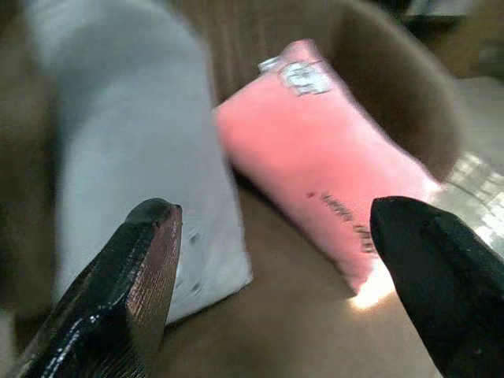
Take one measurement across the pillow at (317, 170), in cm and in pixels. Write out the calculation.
Physical size ~ 20.2 cm
Opposite edges: (280, 206), (371, 120)
Size in pixels = sqrt((371 - 280)**2 + (206 - 120)**2) = 125 px
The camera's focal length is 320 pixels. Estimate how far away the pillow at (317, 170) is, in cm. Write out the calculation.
Depth = focal length * physical size / size in pixels = 320 * 20.2 / 125 = 51.7 cm
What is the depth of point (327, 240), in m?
0.491
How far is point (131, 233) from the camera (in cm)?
7.3
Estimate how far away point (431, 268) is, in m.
0.073
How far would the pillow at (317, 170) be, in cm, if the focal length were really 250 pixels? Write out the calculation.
Depth = focal length * physical size / size in pixels = 250 * 20.2 / 125 = 40.4 cm
